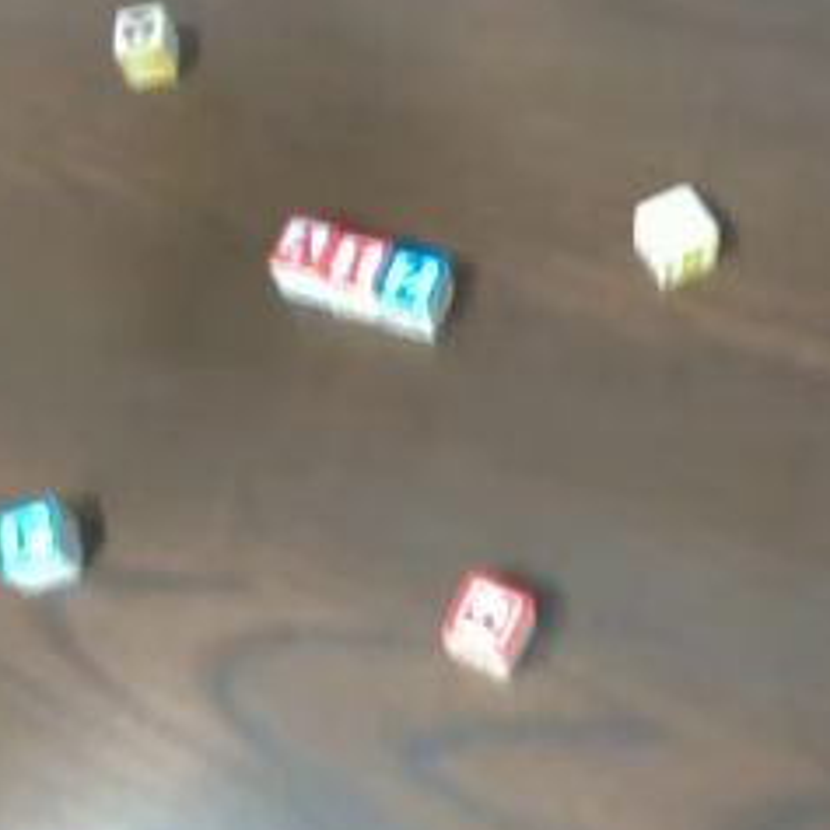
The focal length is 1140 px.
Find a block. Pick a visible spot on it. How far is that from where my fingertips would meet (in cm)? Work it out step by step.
Where the fingertips would meet: at (390, 800), depth ≈ 9.5 cm
Block: at (677, 232), depth ≈ 54.7 cm
Ahead = object depth - fingertip depth = 54.7 - 9.5 = 45.2 cm
Right of the fingertips ≈ 13.7 cm
Down from the fingertips ≈ -10.7 cm
Distance = √(ahead² + right² + down²) = √(45.2² + 13.7² + (-10.7)²) = 48.4 cm
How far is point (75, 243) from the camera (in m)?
0.65
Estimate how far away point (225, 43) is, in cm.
69.6
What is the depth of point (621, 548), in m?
0.51
